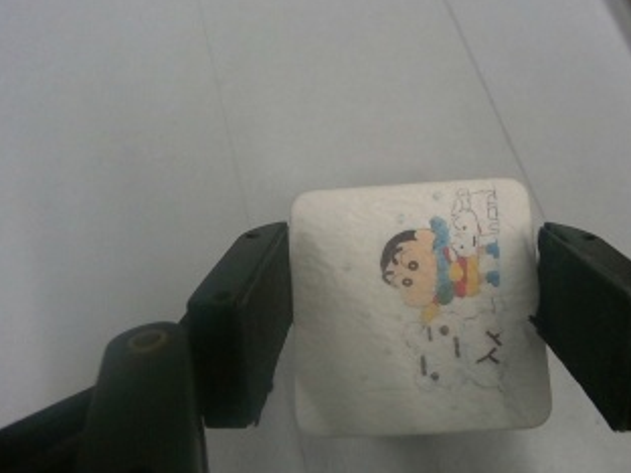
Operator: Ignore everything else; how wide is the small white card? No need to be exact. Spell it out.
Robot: five centimetres
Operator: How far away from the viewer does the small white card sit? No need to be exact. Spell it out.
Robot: eight centimetres
